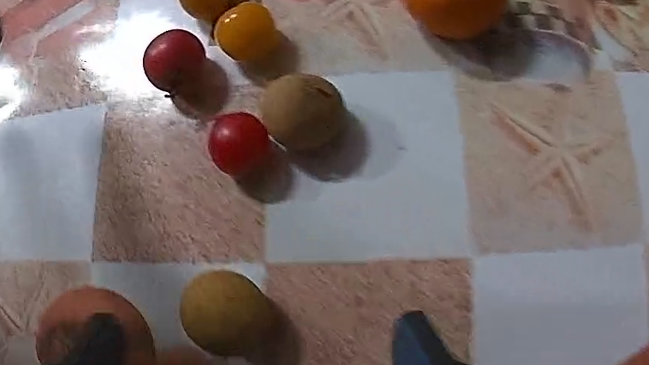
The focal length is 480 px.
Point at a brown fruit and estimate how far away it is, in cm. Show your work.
Pixel: (300, 105)
Opposite edges: (267, 128), (339, 92)
Size in pixels = sqrt((339 - 267)^2 + (128 - 92)^2) = 80 px
Actual size: about 2.4 cm
Distance = focal length * actual size / size in pixels = 480 * 2.4 / 80 = 14.4 cm
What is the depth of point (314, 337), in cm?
14.2
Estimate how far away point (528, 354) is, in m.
0.124
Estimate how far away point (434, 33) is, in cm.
14.6
